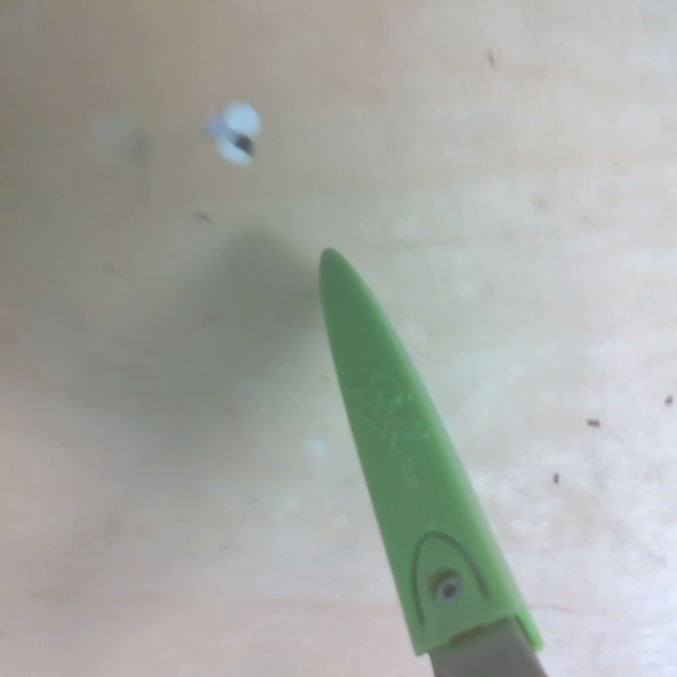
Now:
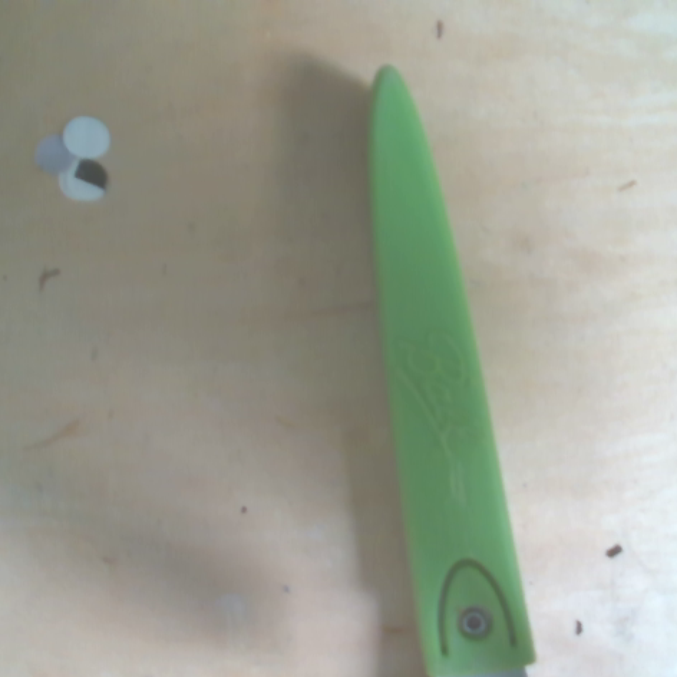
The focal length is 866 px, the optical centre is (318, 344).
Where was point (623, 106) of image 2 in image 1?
[616, 112]
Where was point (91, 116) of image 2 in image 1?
[244, 101]
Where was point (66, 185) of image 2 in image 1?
[227, 149]
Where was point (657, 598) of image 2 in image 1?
[625, 460]
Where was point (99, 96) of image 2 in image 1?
[254, 89]
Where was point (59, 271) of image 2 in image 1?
[218, 207]
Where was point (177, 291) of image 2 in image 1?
[298, 225]
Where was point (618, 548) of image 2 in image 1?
[598, 422]
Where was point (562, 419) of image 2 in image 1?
[563, 329]
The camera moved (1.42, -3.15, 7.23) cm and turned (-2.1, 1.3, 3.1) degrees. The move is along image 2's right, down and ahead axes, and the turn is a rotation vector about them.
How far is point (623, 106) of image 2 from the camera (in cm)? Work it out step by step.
Match in image 1: (616, 112)
Lens distortion: small
Without the rotation = (616, 112) rotated by (2.1, -1.3, -3.1) degrees = (583, 64)
Disparity in y = 64 - 106 = -42 px
Pixels from centre = 64 - 344 = -280 px
Depth = (focal length * move down - pixels from centre * move ahead) / disparity = (866 * (-3.15) - (-280) * 7.23) / (-42) = (-2727.9 - (-2024.4)) / (-42) = -703.5 / (-42) = 16.8 cm
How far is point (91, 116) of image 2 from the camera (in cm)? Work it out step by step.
Match in image 1: (244, 101)
Lens distortion: small
Without the rotation = (244, 101) rotated by (2.1, -1.3, -3.1) degrees = (209, 71)
Disparity in x = 209 - 91 = 118 px
Pixels from centre = 209 - 318 = -109 px
Depth = (focal length * move right - pixels from centre * move ahead) / disparity = (866 * 1.42 - (-109) * 7.23) / 118 = (1229.72 - (-788.07)) / 118 = 2017.79 / 118 = 17.1 cm
